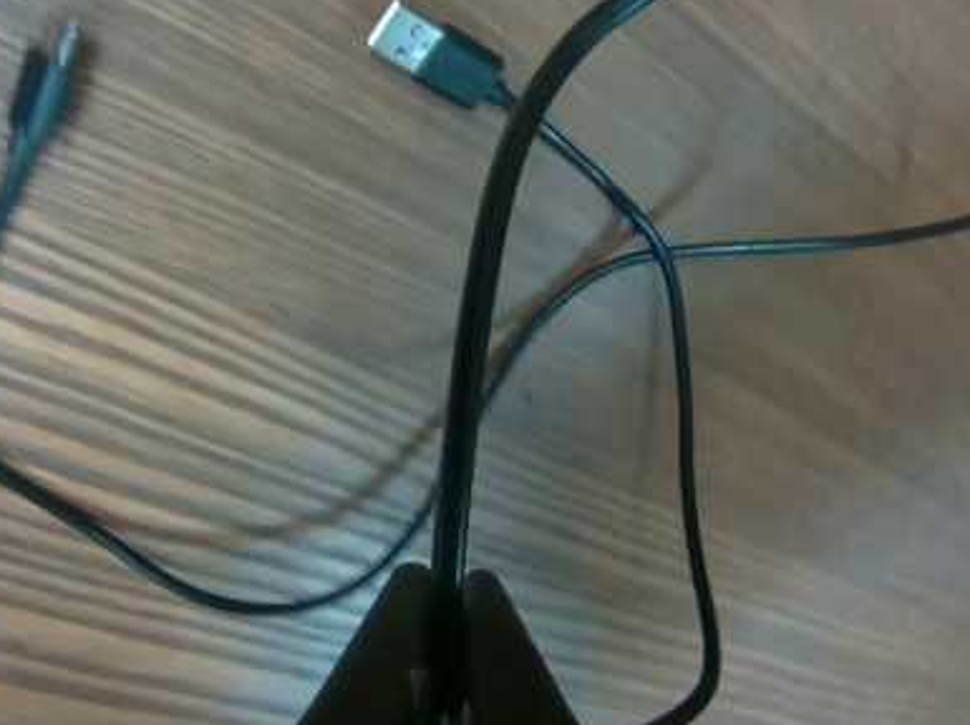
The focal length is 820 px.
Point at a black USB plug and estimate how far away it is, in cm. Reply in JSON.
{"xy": [427, 49], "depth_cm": 18.2}
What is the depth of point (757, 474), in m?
0.284
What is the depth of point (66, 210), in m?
0.171
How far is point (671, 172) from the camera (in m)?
0.224
